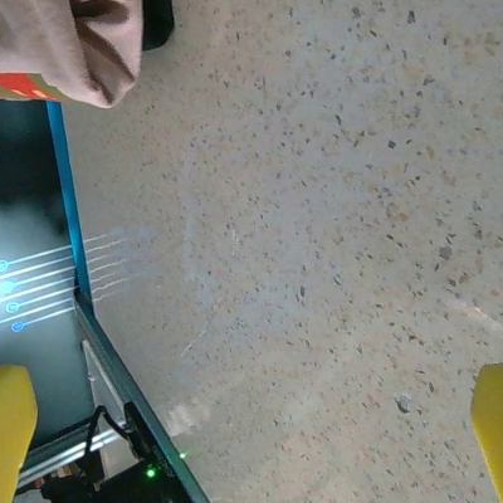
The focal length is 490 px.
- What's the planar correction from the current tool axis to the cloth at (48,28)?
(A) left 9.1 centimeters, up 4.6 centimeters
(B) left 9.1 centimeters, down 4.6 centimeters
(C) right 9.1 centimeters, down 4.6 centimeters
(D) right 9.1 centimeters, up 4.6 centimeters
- A
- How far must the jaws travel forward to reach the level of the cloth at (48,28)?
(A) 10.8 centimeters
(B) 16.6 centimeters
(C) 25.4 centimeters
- B
